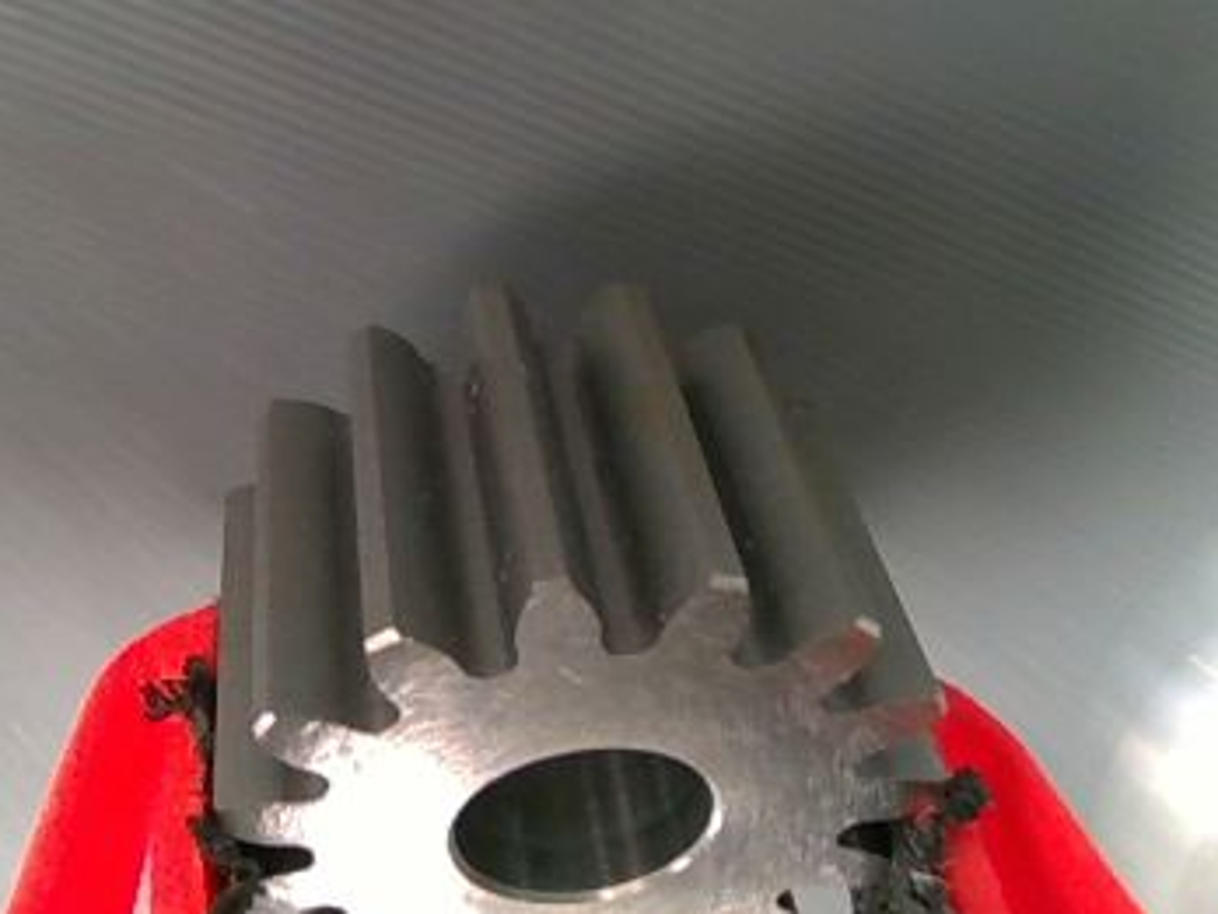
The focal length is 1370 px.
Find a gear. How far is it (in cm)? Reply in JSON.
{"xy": [575, 677], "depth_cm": 6.9}
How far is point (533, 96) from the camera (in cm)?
8.5
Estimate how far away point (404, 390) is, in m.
0.08
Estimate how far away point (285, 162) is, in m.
0.09
